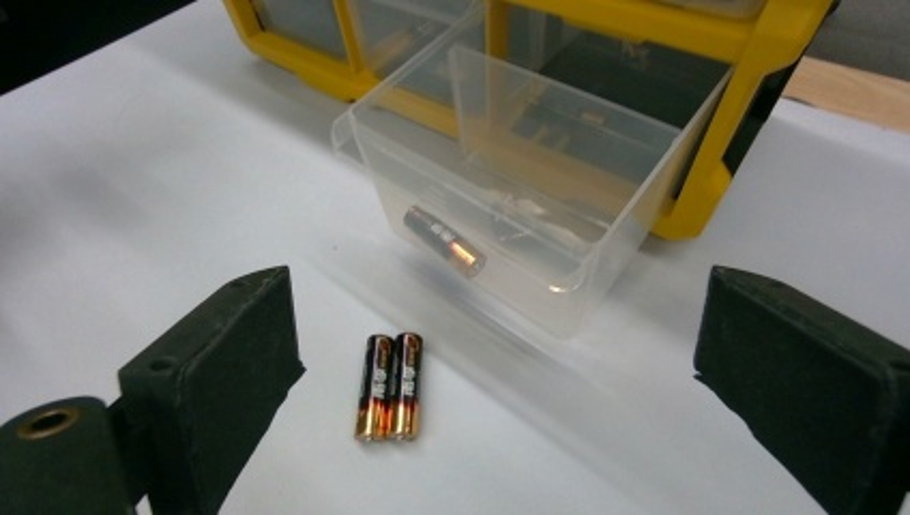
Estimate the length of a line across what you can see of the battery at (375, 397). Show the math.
Actual size ≈ 4.9 cm
Endpoints: (370, 441), (383, 335)
Size in pixels = √((383 - 370)² + (441 - 335)²) = 107 px
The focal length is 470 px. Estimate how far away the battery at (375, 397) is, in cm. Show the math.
Distance from the camera = focal length × actual size / size in pixels = 470 × 4.9 / 107 = 21.5 cm
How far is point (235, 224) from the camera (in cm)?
30.1
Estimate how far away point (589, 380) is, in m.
0.220
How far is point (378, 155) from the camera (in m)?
0.184
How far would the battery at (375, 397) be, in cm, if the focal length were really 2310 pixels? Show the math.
Distance from the camera = focal length × actual size / size in pixels = 2310 × 4.9 / 107 = 105.8 cm
